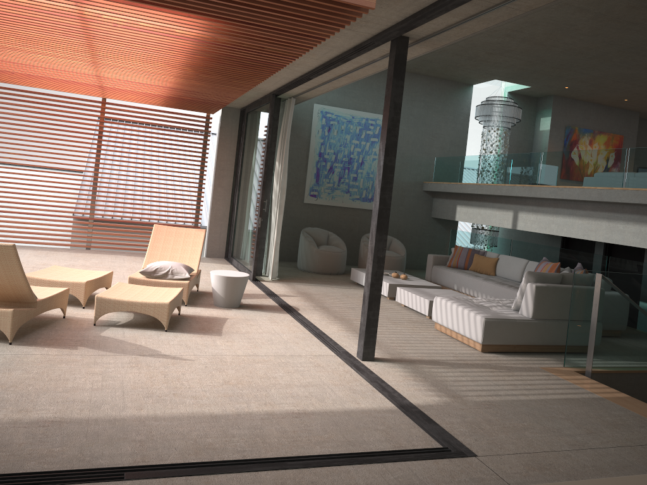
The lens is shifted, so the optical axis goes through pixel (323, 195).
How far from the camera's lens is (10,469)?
2677 millimetres

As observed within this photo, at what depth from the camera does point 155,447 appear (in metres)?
3.05

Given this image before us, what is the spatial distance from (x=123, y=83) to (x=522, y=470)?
7.24m

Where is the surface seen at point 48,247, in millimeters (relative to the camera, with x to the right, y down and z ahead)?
(-4871, 927, 9906)

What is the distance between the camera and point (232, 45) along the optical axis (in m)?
5.28

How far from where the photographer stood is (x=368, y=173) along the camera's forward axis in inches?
470

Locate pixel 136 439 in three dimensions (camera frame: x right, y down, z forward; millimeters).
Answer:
(-1041, 1362, 3112)

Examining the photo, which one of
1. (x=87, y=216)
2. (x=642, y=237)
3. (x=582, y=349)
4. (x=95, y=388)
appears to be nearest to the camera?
(x=95, y=388)

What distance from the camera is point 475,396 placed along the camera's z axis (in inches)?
173

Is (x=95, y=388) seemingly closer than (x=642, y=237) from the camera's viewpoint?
Yes

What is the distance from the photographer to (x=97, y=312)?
5.28 meters

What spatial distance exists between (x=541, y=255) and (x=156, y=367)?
7571 mm

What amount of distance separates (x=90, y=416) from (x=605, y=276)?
16.1 feet

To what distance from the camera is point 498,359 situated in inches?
219

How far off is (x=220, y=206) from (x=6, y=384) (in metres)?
7.33

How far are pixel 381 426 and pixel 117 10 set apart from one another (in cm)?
375

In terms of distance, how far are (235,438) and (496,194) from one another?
773 cm

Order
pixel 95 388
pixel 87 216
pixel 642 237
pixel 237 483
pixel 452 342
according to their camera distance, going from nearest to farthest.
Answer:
1. pixel 237 483
2. pixel 95 388
3. pixel 452 342
4. pixel 642 237
5. pixel 87 216

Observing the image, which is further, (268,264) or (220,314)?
(268,264)

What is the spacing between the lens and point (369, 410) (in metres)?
3.91

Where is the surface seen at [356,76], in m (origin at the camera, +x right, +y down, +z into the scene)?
(0.41, -1.48, 6.90)

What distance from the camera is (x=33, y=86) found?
9599 millimetres

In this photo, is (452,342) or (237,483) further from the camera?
(452,342)
